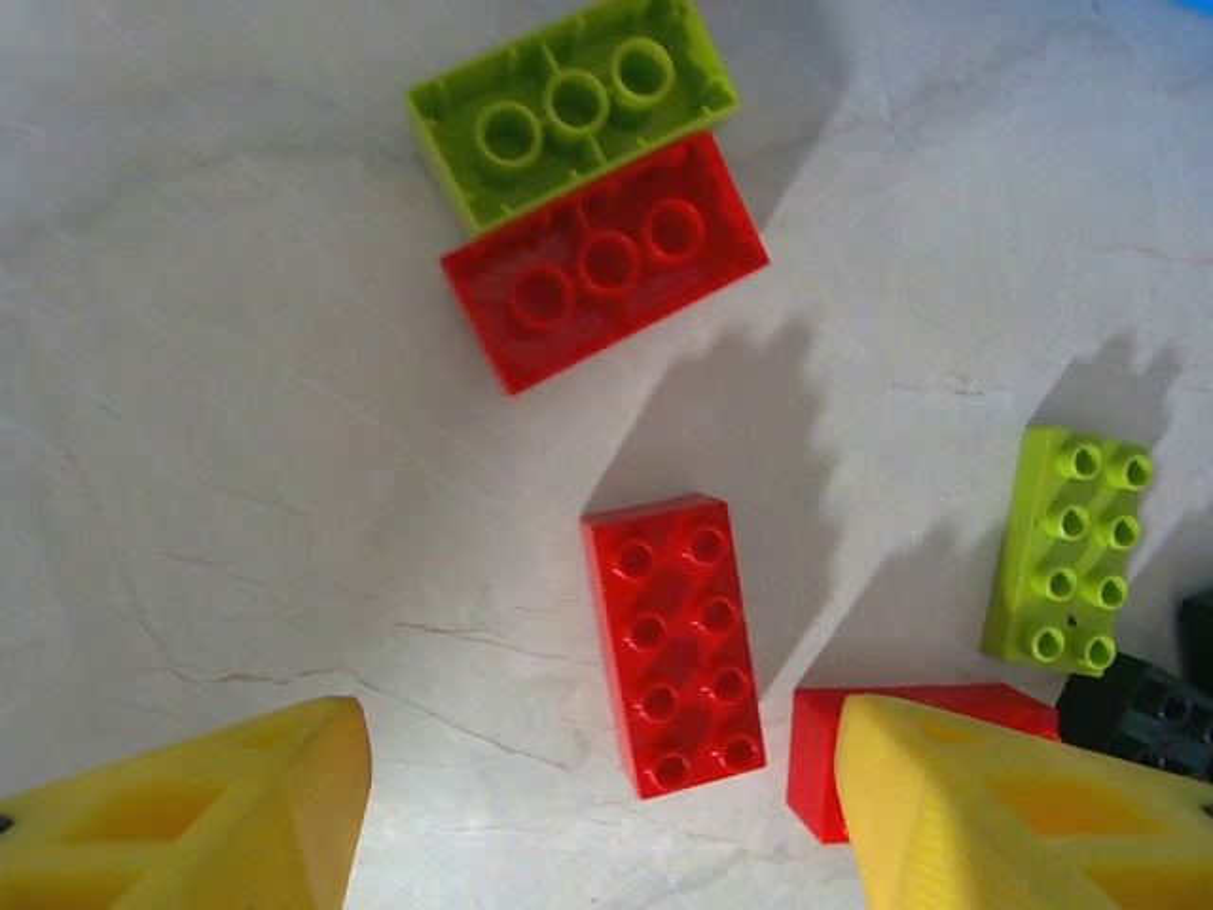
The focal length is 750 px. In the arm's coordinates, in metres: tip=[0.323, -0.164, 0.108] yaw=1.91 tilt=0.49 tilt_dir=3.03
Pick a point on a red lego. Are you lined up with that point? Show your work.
Red lego: at (668, 586)
Where the gripper would land: (516, 600)
Error right in the picture ~ 0.032 m
Error up in the picture ~ 0.006 m
Picture right, in the arm's axes = (cos(yaw), sin(yaw)) = (cos(1.91), sin(1.91)) = (-0.333, 0.943)
Picture up, in the arm's axes = (-sin(yaw), cos(yaw)) = (-0.943, -0.333)
Move = error right * picture right + error up * picture up = 0.032 * (-0.333, 0.943) + 0.006 * (-0.943, -0.333) = (-0.016, 0.028) m
Target = tip + move = (0.323, -0.164) + (-0.016, 0.028) = (0.307, -0.136) m
Distance to move = sqrt((-0.016)**2 + 0.028**2) = 0.032 m
Lined up (within 0.02 m)? 0.032 >= 0.02, so no
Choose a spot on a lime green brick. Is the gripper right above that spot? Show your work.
Lime green brick: at (571, 103)
Where the gripper would land: (516, 600)
Error right in the picture ~ 0.010 m
Error up in the picture ~ 0.110 m
Picture right, in the arm's axes = (cos(yaw), sin(yaw)) = (cos(1.91), sin(1.91)) = (-0.333, 0.943)
Picture up, in the arm's axes = (-sin(yaw), cos(yaw)) = (-0.943, -0.333)
Move = error right * picture right + error up * picture up = 0.010 * (-0.333, 0.943) + 0.110 * (-0.943, -0.333) = (-0.107, -0.027) m
Target = tip + move = (0.323, -0.164) + (-0.107, -0.027) = (0.216, -0.191) m
Distance to move = sqrt((-0.107)**2 + (-0.027)**2) = 0.110 m
Lined up (within 0.02 m)? 0.110 >= 0.02, so no
